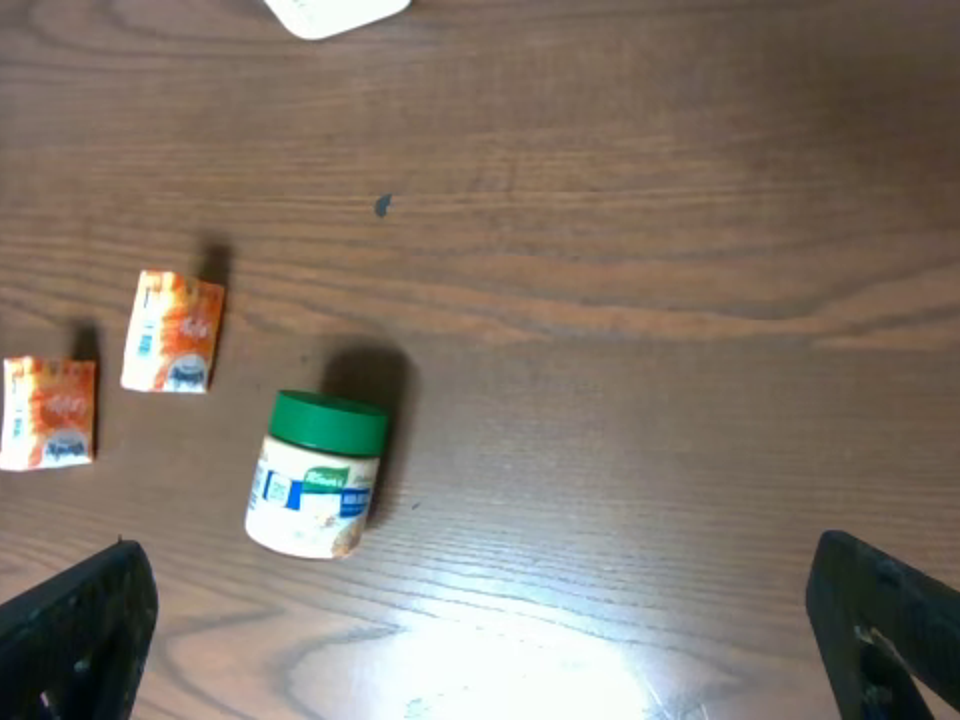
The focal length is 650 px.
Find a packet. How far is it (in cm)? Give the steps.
Location: (47, 429)
Edge pixels: (44, 466), (47, 360)
Size in the image = sqrt((47 - 44)^2 + (466 - 360)^2) = 106 px
Actual size ≈ 7.1 cm
Depth = focal length * actual size / size in the image = 650 * 7.1 / 106 = 43.5 cm
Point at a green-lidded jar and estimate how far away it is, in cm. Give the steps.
Location: (327, 433)
Edge pixels: (258, 462), (370, 490)
Size in the image = sqrt((370 - 258)^2 + (490 - 462)^2) = 115 px
Actual size ≈ 6.3 cm
Depth = focal length * actual size / size in the image = 650 * 6.3 / 115 = 35.6 cm
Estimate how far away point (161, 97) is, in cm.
47.4
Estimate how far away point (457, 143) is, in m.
0.41
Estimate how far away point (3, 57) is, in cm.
52.3
